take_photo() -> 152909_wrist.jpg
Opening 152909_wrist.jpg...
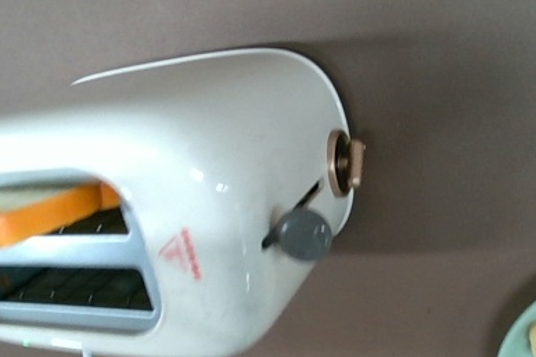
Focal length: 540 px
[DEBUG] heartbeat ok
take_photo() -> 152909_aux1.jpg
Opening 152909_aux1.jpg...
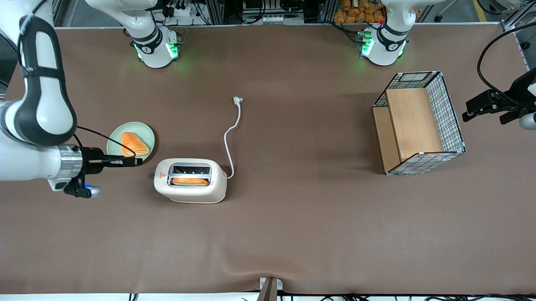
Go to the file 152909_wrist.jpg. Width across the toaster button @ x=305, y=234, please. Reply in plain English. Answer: I'd estimate 2.4cm.
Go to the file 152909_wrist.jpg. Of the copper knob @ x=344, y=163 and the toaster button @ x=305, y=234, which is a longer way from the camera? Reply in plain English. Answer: The copper knob is deeper.
